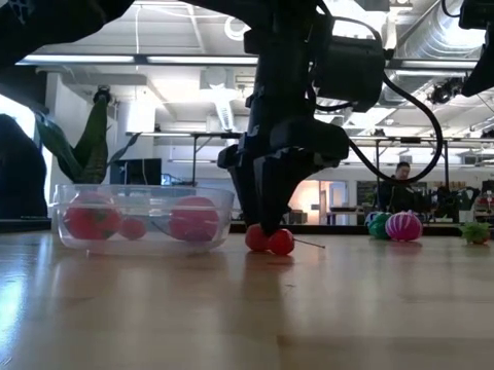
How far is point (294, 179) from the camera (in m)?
0.328
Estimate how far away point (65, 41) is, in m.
0.405
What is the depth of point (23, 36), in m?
0.370
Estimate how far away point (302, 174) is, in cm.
32.8
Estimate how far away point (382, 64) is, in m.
0.344
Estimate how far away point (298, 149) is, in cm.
30.4
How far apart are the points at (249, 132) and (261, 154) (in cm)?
3.7
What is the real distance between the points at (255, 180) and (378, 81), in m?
0.165
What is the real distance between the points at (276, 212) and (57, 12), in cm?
31.6
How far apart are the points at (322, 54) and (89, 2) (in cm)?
26.6
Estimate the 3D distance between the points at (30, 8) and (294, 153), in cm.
31.4
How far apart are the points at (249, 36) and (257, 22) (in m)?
0.038
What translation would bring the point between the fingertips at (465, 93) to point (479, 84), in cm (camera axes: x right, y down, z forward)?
0.8, -0.7, -1.1
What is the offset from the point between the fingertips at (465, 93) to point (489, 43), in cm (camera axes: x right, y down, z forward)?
1.6, -5.2, -1.8
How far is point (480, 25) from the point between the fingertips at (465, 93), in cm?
10.8
